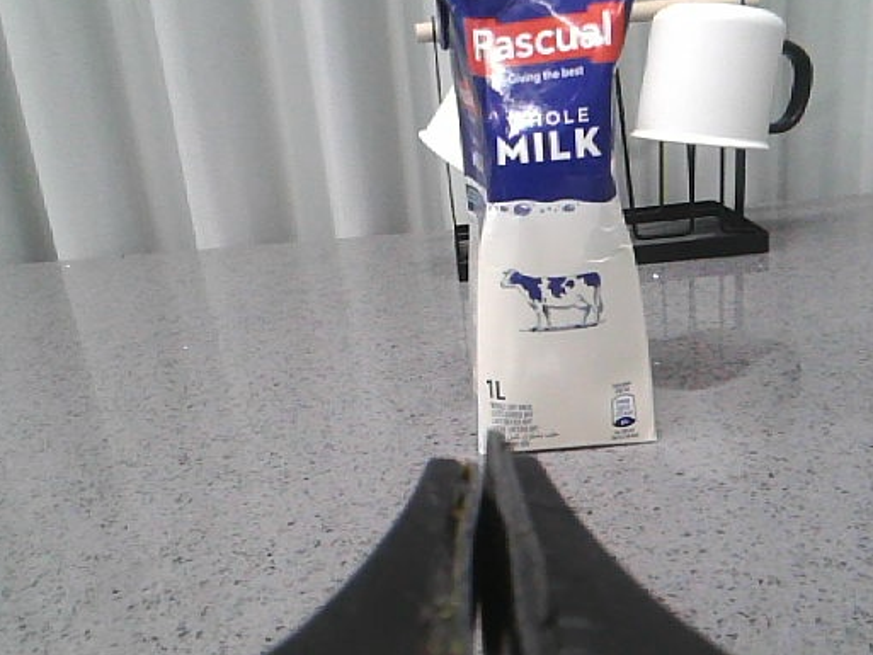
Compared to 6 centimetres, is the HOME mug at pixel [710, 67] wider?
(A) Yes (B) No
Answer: A
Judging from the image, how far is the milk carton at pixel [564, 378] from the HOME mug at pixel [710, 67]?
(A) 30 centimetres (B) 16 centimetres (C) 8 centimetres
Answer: A
